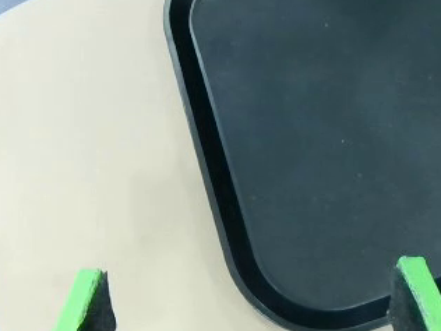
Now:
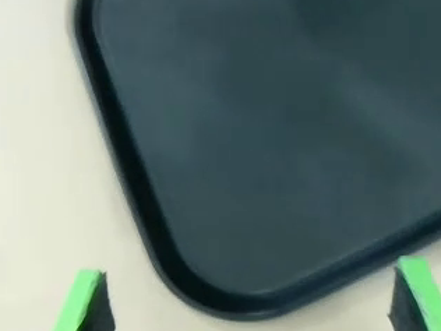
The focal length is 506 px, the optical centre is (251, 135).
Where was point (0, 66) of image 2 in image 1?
[80, 52]
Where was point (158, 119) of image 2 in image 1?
[243, 127]
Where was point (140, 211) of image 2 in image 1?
[218, 216]
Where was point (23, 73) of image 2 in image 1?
[104, 62]
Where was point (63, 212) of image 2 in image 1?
[133, 208]
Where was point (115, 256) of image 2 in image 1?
[182, 257]
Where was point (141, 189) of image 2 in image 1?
[220, 194]
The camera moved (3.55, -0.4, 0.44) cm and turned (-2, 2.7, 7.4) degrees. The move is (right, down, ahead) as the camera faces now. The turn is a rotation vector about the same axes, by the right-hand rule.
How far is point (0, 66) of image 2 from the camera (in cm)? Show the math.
In image 1: (80, 52)
Lens distortion: too large to triangulate
Estimated depth ≈ 33.1 cm
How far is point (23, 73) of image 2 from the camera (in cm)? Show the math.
In image 1: (104, 62)
Lens distortion: too large to triangulate
Estimated depth ≈ 32.6 cm
